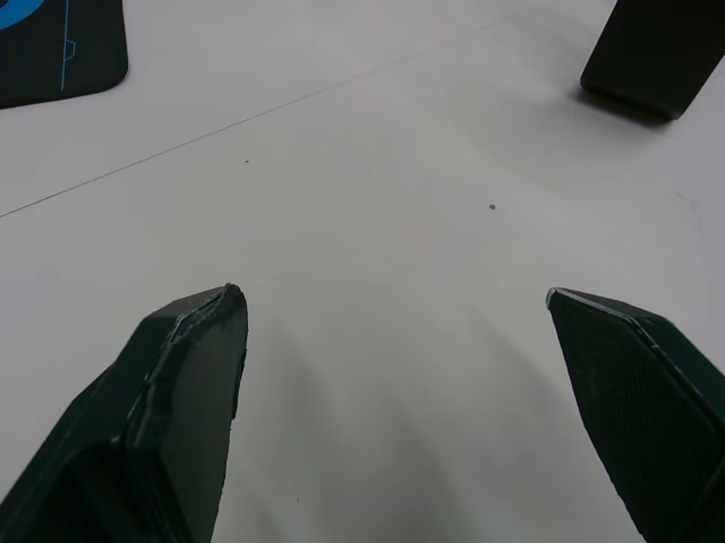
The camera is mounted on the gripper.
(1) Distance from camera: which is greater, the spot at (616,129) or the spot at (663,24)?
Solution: The spot at (616,129)
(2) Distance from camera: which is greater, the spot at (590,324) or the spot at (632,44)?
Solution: The spot at (632,44)
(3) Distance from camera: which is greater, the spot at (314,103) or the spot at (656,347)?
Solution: The spot at (314,103)
